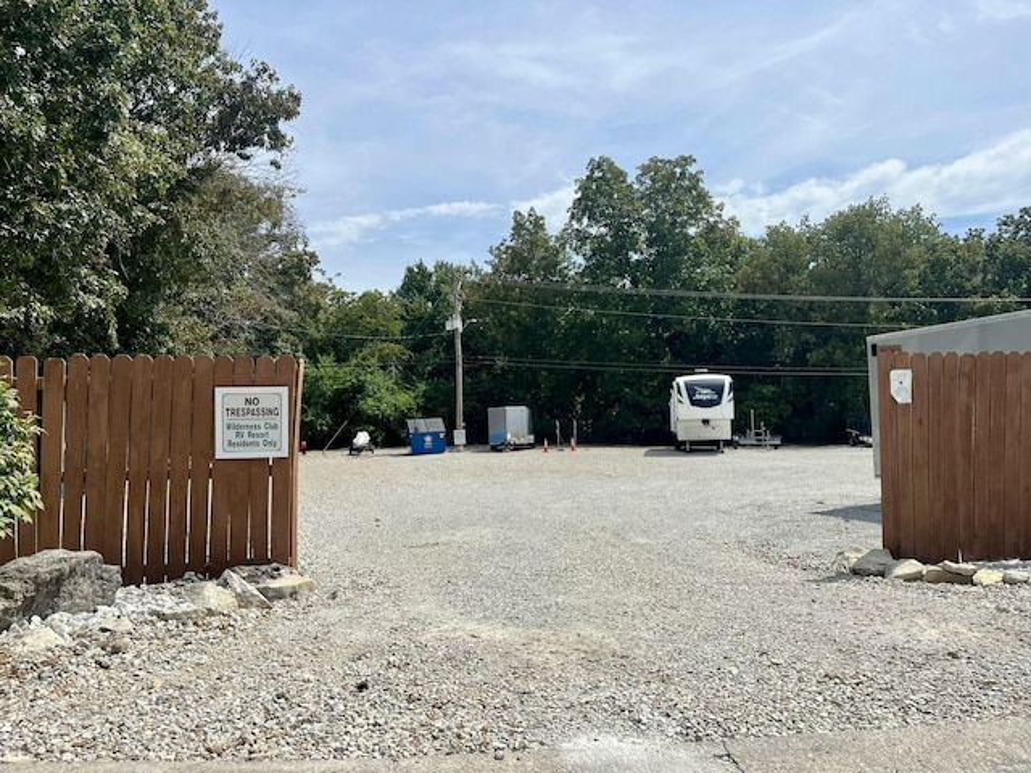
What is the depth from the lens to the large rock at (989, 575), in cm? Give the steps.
Edge pixels: (972, 576), (1003, 577)
True size parallel to the image plane ≈ 25.1 cm
Size in the image = √((1003 - 972)² + (577 - 576)²) = 31 px
Focal length ≈ 800 px
Distance = focal length × true size / size in the image = 800 × 25.1 / 31 = 647.7 cm
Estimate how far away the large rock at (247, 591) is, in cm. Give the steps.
Edge pixels: (226, 570), (264, 609)
True size parallel to the image plane ≈ 40.0 cm
Size in the image = √((264 - 226)² + (609 - 570)²) = 54 px
Distance = focal length × true size / size in the image = 800 × 40.0 / 54 = 592.6 cm
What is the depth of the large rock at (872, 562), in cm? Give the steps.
Edge pixels: (852, 563), (894, 563)
True size parallel to the image plane ≈ 35.2 cm
Size in the image = 894 - 852 = 42 px
Distance = focal length × true size / size in the image = 800 × 35.2 / 42 = 670.5 cm
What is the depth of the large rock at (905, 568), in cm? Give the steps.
Edge pixels: (885, 573), (924, 573)
True size parallel to the image plane ≈ 32.0 cm
Size in the image = 924 - 885 = 39 px
Distance = focal length × true size / size in the image = 800 × 32.0 / 39 = 656.4 cm
